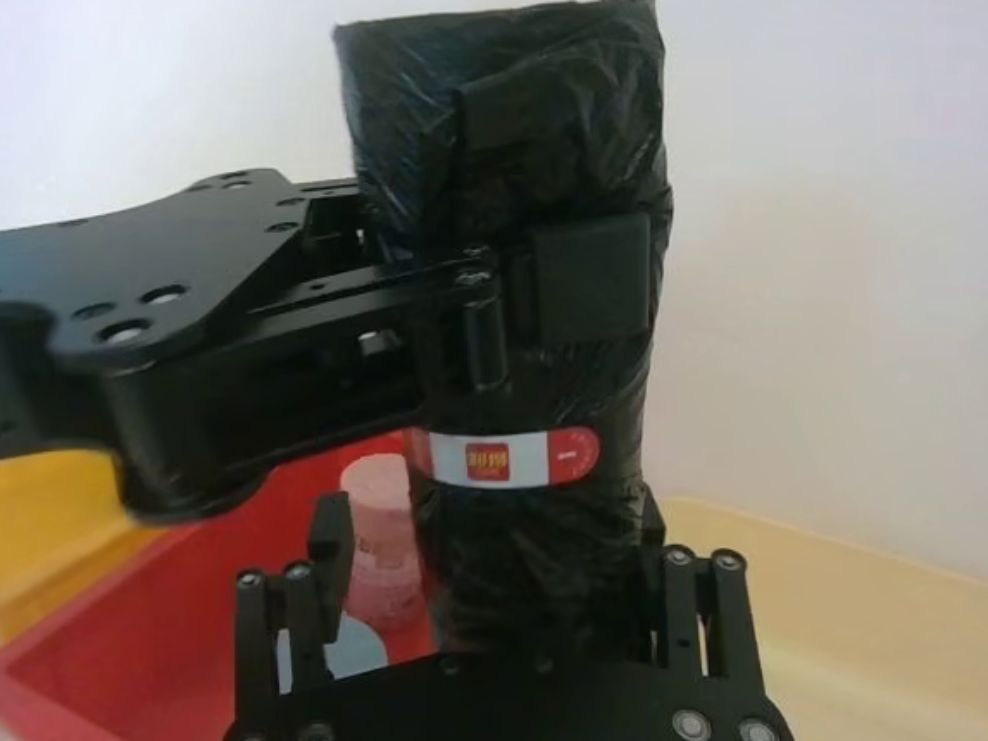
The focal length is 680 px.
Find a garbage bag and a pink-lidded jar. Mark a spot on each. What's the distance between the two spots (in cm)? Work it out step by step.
Garbage bag: pixel (500, 124), depth ≈ 9.4 cm
Pink-lidded jar: pixel (385, 598), depth ≈ 34.6 cm
Offset across the image ≈ 15.8 cm
Depth offset = 34.6 − 9.4 = 25.2 cm
Total distance = √(offset across the image² + depth offset²) = √(15.8² + 25.2²) = 29.7 cm
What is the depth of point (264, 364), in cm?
9.8
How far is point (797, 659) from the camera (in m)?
0.364
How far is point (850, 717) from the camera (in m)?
0.340
